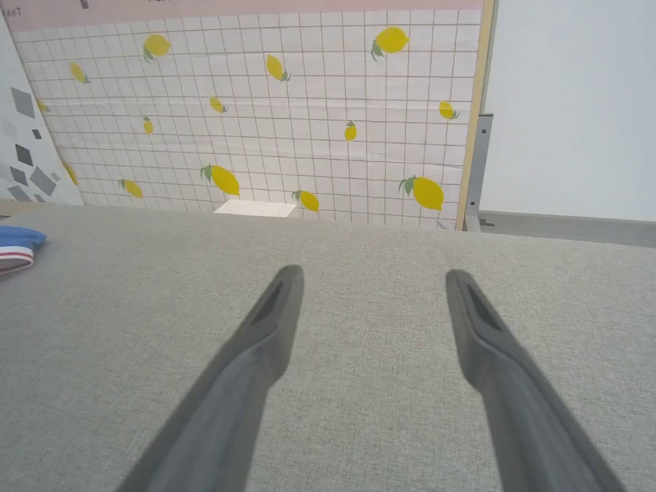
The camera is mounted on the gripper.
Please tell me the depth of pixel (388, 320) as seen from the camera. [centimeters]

29.2cm.

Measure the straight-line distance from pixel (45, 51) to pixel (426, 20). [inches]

38.7in.

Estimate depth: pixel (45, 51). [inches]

38.7in.

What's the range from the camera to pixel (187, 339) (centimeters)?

29.1cm.

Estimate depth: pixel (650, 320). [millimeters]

279mm.

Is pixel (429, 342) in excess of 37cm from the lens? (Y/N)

N.

